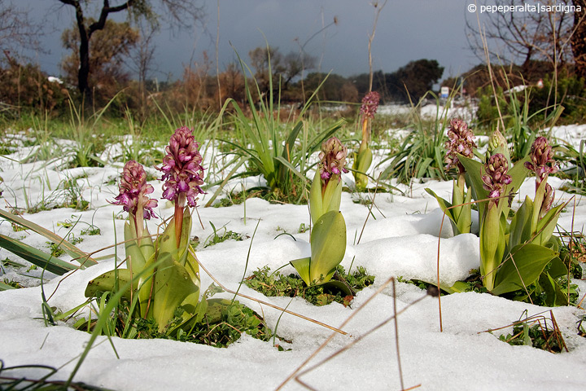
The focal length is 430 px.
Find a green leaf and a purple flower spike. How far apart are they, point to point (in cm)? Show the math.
Green leaf: at (170, 289), depth ≈ 66.4 cm
Purple flower spike: at (182, 168), depth ≈ 63.4 cm
Difference across the image ≈ 18.8 cm
Depth difference = 66.4 - 63.4 = 3.0 cm
Distance = sqrt(difference across the image^2 + depth difference^2) = sqrt(18.8^2 + 3.0^2) = 19.0 cm
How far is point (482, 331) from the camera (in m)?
0.71
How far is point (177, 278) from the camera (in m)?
0.65
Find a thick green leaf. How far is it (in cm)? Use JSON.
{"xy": [491, 246], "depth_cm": 82.4}
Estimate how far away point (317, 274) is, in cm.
87.1
